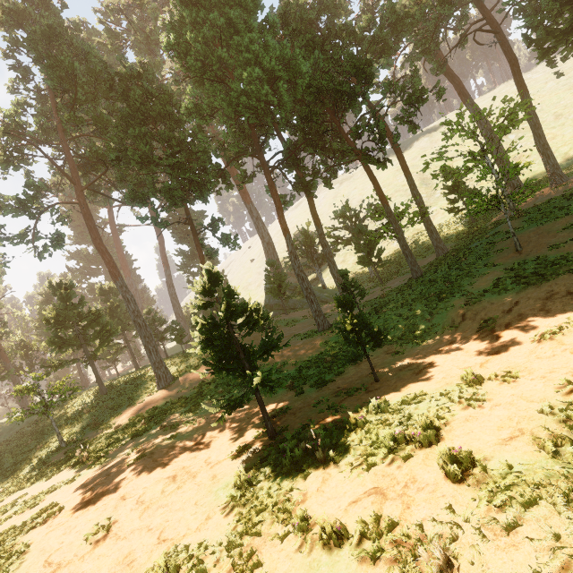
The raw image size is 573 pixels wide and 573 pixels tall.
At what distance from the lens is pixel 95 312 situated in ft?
87.9

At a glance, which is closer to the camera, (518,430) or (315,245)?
(518,430)

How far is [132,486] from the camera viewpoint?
30.3 ft

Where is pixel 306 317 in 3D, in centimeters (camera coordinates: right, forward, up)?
(200, 2838, -306)

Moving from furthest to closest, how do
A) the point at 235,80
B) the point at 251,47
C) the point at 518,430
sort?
1. the point at 235,80
2. the point at 251,47
3. the point at 518,430

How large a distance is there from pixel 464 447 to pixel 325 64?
1034 inches

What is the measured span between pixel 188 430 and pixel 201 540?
7876mm

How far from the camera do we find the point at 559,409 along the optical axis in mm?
5438

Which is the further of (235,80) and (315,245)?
(315,245)

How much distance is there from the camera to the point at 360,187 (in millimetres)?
65312

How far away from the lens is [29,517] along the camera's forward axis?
10.2 metres

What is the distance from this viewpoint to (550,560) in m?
3.45

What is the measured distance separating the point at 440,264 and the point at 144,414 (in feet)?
75.4

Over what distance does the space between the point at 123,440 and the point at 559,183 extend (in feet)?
117

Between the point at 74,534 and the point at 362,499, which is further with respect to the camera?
the point at 74,534

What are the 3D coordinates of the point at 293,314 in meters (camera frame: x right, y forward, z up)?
(0.70, 29.95, -2.95)

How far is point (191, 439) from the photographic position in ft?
40.6

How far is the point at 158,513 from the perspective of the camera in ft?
25.2

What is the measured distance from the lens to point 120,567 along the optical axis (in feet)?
20.8

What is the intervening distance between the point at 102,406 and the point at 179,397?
850 cm

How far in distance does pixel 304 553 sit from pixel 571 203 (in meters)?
24.4

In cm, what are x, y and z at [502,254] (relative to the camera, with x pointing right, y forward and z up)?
(1310, 1736, 193)

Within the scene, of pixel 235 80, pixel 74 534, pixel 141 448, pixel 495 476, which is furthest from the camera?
pixel 235 80
